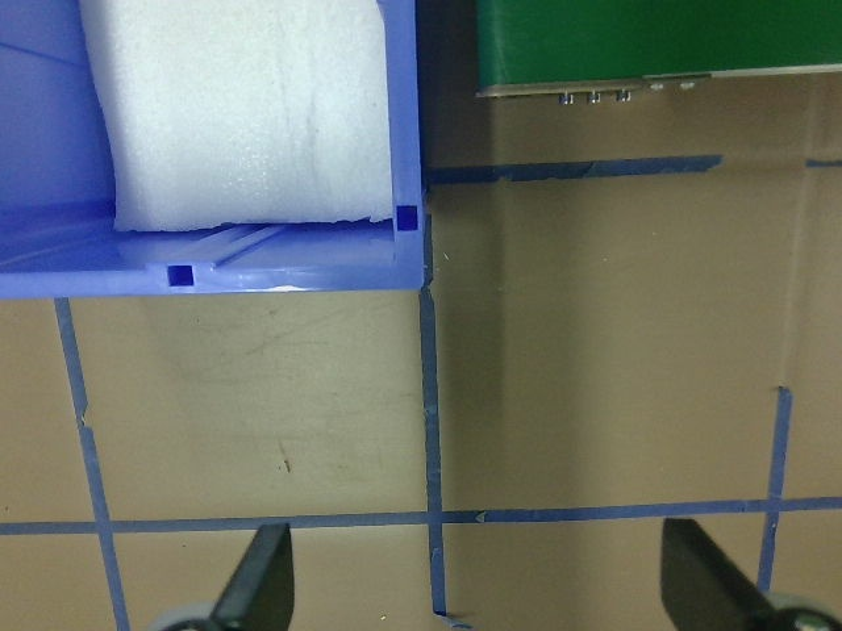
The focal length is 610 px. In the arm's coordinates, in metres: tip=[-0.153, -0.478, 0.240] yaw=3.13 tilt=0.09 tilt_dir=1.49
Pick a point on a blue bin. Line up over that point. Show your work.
Blue bin: at (62, 249)
Spot straight below the gripper: (447, 329)
Offset right in the image ≈ -0.197 m
Offset up in the image ≈ 0.065 m
Image right, in the arm's axes = (cos(yaw), sin(yaw)) = (cos(3.13), sin(3.13)) = (-1.000, 0.012)
Image up, in the arm's axes = (-sin(yaw), cos(yaw)) = (-0.012, -1.000)
Move = offset right × image right + offset up × image up = -0.197 × (-1.000, 0.012) + 0.065 × (-0.012, -1.000) = (0.196, -0.067) m
New position = tip + move = (-0.153, -0.478) + (0.196, -0.067) = (0.043, -0.545) m
Length of the move = √(0.196² + (-0.067)²) = 0.207 m
Lined up before the move (within 0.02 m)? 0.207 ≥ 0.02, so no
